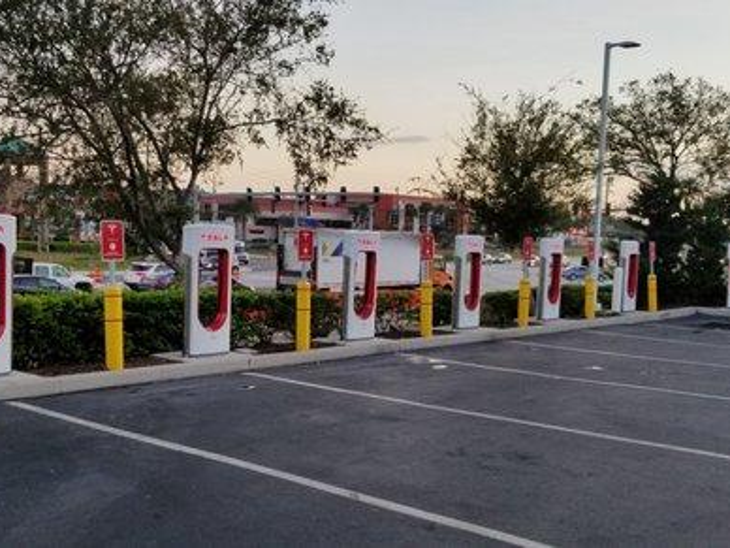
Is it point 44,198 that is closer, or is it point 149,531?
point 149,531

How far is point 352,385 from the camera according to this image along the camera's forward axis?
11.4 m

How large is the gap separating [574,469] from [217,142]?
35.9ft

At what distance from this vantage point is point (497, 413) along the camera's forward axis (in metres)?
9.85

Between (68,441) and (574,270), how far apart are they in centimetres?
5207

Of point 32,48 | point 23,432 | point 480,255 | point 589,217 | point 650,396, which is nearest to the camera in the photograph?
point 23,432

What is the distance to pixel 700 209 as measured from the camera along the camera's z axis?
1054 inches

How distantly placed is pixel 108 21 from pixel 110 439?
848 centimetres

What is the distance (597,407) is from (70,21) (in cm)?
959

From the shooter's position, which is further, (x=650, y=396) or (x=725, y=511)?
(x=650, y=396)

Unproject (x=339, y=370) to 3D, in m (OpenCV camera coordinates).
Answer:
(-0.34, 1.30, 12.68)

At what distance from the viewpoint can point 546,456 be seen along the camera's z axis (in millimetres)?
7904

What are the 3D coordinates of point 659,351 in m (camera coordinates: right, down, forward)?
(5.13, 1.34, 16.39)

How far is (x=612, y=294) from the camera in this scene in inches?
933

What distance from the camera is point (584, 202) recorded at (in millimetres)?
30231

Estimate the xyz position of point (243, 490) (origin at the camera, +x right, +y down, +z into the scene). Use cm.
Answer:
(-85, 151, 655)

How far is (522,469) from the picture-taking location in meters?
7.41

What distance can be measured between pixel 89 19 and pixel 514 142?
15202mm

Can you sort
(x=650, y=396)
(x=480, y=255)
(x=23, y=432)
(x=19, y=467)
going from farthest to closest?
(x=480, y=255) > (x=650, y=396) > (x=23, y=432) > (x=19, y=467)

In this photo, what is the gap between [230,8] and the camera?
614 inches

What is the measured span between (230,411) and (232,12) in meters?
8.51

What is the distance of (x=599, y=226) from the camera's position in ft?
80.8

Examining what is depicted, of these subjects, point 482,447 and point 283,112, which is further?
point 283,112
